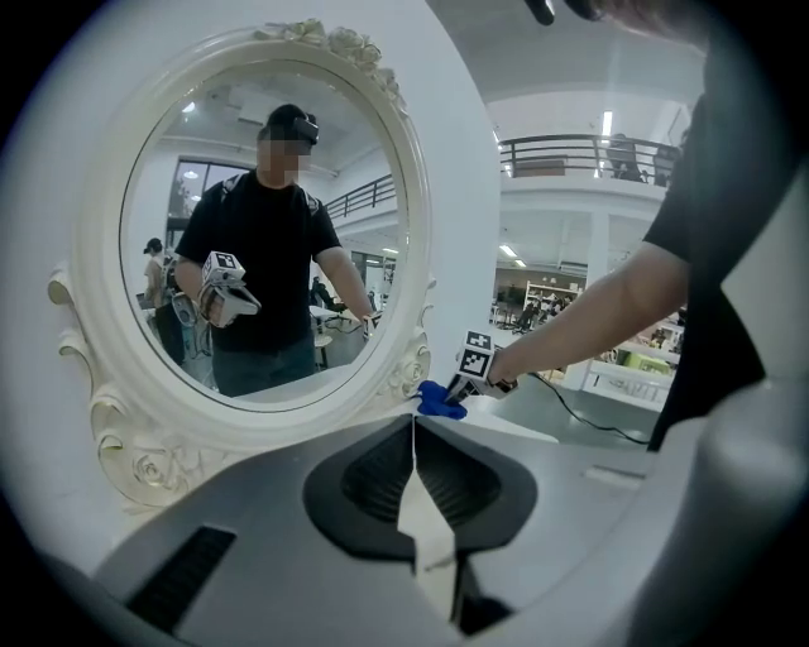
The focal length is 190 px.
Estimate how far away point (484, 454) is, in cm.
6.1
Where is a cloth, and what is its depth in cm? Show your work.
Position in the image: (439, 399)
Opposite edges: (418, 396), (459, 402)
Span in the image = √((459 - 418)² + (402 - 396)²) = 41 px
Actual span ≈ 10.6 cm
Depth = focal length · actual span / span in the image = 190 · 10.6 / 41 = 49.1 cm
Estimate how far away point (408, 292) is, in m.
0.421
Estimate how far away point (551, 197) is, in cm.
199.8
